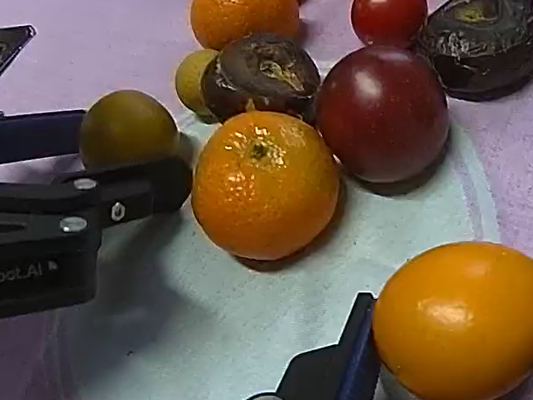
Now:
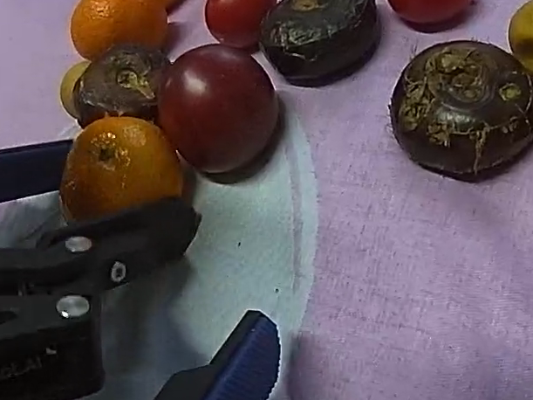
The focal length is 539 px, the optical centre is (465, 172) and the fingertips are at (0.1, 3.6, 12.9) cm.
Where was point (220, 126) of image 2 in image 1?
[395, 132]
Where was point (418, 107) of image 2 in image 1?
out of view
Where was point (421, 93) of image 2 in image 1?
out of view
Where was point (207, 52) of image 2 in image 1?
[377, 54]
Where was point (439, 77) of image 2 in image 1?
out of view
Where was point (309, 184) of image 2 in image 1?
[487, 203]
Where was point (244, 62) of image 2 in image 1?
[421, 68]
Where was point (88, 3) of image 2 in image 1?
out of view
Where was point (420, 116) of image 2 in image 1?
out of view
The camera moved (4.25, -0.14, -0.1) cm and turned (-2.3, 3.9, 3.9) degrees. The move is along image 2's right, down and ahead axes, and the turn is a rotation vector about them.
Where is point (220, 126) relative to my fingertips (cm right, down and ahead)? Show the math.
In image 1: (395, 132)
Lens distortion: too large to triangulate
Depth ~ 14.4 cm
Right of the camera ~ -7.1 cm
Down from the camera ~ -1.4 cm
Offset = (right, down, depth) - fingertips = (-7.1, -1.4, 14.4) - (0.1, 3.6, 12.9) = (-7.2, -5.0, 1.5) cm
Between the fingers? no
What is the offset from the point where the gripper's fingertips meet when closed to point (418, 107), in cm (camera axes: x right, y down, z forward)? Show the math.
In image 1: out of view, so can't triangulate
Depth ~ 14.4 cm
Right of the camera = (x - centre x) * depth / focal length = (418 - 465) * 14.4 / 539 = -1.3 cm
Down from the camera = (y - centre y) * depth / focal length = (107 - 172) * 14.4 / 539 = -1.7 cm
Offset = (right, down, depth) - fingertips = (-1.3, -1.7, 14.4) - (0.1, 3.6, 12.9) = (-1.4, -5.3, 1.5) cm
Between the fingers? no
